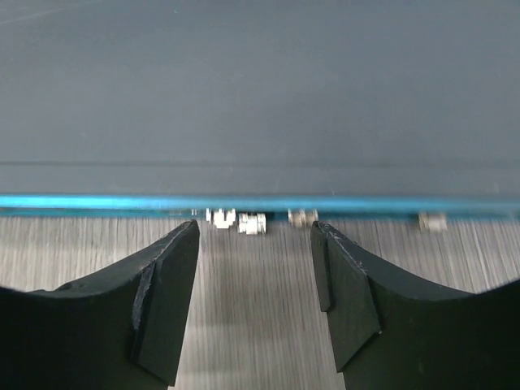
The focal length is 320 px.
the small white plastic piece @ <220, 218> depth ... 15 centimeters
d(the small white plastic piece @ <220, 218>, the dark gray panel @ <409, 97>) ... 11 centimeters
